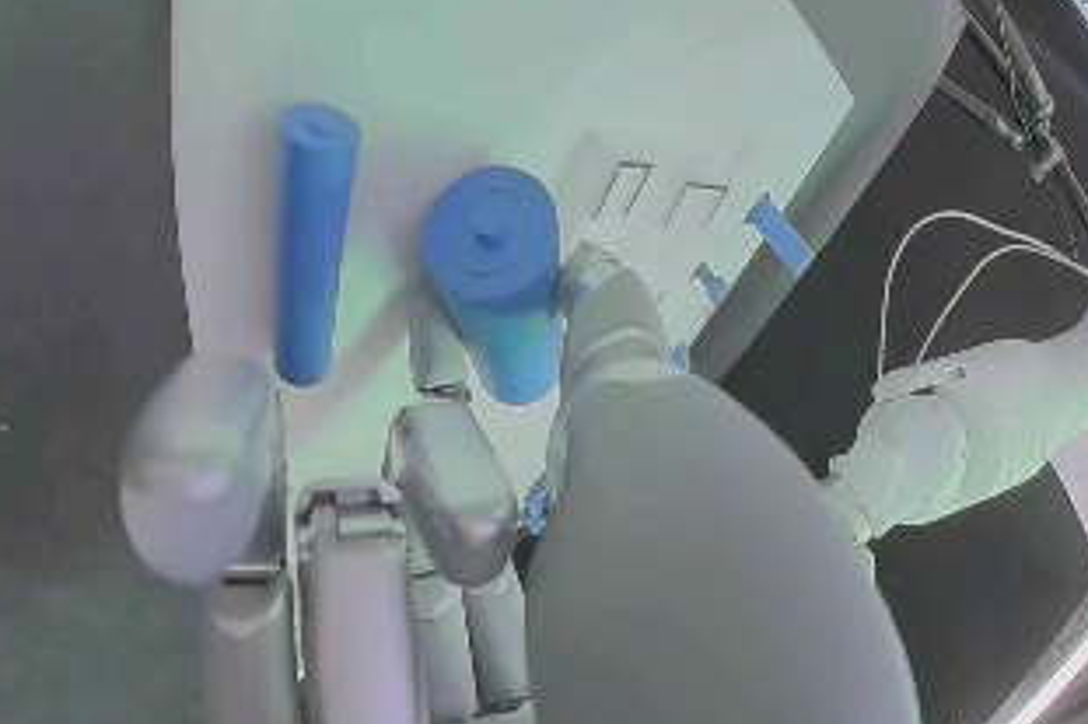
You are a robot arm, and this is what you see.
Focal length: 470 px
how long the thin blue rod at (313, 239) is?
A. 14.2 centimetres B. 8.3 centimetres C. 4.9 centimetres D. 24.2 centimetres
C
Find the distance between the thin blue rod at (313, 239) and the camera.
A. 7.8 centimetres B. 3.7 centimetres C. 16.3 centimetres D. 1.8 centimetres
A
